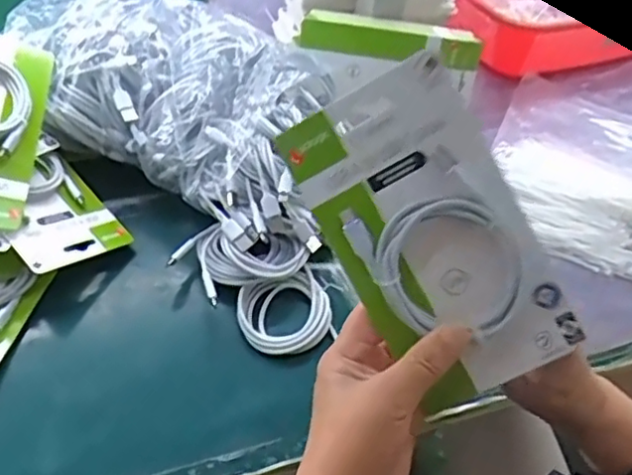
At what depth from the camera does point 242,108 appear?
60.0cm

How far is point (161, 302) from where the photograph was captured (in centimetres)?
58.2

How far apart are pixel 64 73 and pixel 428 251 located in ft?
1.364

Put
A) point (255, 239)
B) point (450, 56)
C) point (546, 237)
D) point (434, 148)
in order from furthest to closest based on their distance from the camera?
point (450, 56)
point (546, 237)
point (255, 239)
point (434, 148)

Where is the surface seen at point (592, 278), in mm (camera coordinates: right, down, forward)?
(265, 39, 623)

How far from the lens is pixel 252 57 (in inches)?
24.74

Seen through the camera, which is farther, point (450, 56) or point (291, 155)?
point (450, 56)

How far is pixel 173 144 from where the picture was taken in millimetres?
577

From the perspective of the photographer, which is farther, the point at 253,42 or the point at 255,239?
the point at 253,42

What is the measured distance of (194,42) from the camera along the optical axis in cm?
63.8

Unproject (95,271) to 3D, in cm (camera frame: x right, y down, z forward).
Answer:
(-20.4, 3.2, 60.3)

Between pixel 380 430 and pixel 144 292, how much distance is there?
1.066 ft

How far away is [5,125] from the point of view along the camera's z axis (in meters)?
0.557

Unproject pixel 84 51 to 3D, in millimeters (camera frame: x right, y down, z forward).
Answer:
(-215, -173, 605)

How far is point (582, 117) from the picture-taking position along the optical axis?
783 millimetres

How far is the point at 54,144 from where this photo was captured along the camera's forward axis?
2.000 ft

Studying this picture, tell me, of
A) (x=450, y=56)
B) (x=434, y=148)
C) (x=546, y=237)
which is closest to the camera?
(x=434, y=148)

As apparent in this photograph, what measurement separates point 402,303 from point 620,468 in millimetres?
210

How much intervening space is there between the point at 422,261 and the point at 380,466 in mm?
109

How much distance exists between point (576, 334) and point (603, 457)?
0.437 feet

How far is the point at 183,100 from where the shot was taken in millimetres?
584

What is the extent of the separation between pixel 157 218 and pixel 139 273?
82mm

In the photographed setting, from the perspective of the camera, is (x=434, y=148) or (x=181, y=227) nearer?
(x=434, y=148)
